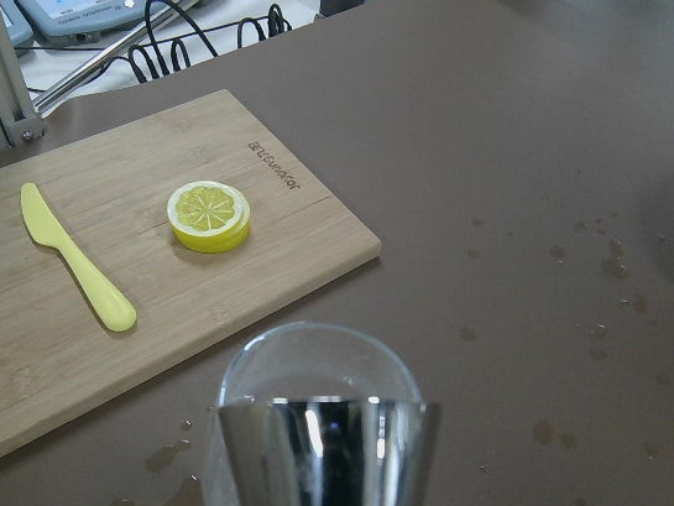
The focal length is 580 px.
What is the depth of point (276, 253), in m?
0.44
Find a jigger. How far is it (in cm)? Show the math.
Location: (329, 469)
Endpoints: (238, 494), (422, 494)
Apparent size = 422 - 238 = 184 px
Real size ≈ 3.8 cm
Distance from the camera = focal length * real size / apparent size = 580 * 3.8 / 184 = 12.0 cm
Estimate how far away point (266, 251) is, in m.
0.44
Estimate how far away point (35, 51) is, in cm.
80.0
